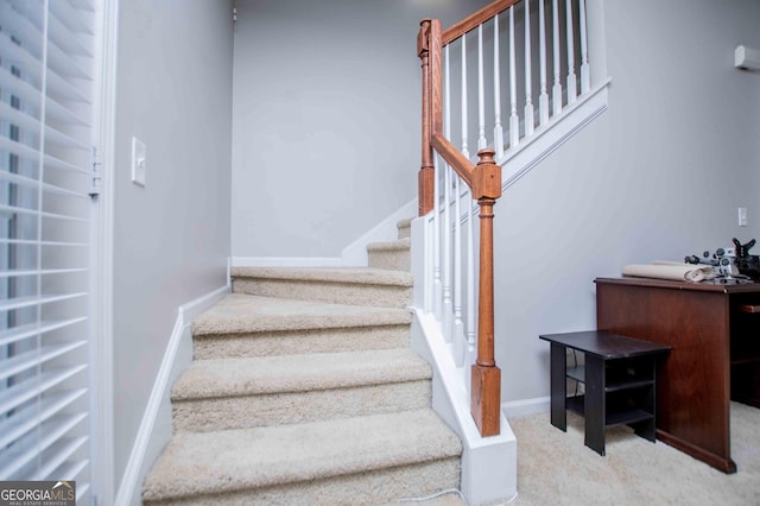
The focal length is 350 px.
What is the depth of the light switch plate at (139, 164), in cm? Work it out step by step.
Edge pixels: (138, 139), (138, 185)
Actual size ≈ 13.1 cm
Size in pixels = 185 - 139 = 46 px
Distance from the camera = focal length × actual size / size in pixels = 350 × 13.1 / 46 = 99.7 cm
